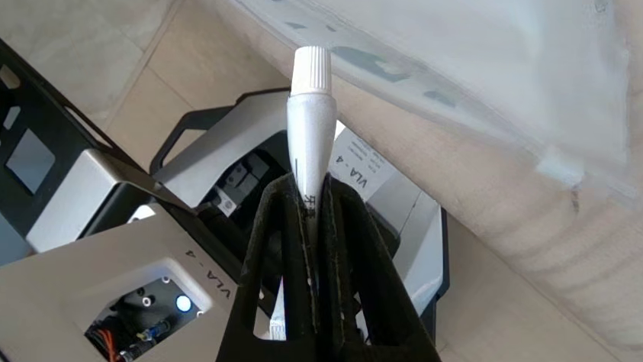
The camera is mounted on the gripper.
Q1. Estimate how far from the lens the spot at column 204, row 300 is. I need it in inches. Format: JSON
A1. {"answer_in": 16.9}

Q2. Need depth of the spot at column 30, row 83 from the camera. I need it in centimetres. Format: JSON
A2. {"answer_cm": 51.0}

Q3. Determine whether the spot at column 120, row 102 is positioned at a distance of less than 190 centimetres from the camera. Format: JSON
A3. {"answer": true}

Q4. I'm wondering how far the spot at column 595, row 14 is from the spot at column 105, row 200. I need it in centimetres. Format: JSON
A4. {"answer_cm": 43.9}

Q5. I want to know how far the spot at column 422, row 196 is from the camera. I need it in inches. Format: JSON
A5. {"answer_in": 30.2}

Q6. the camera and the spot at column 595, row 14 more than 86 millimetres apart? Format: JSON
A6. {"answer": true}

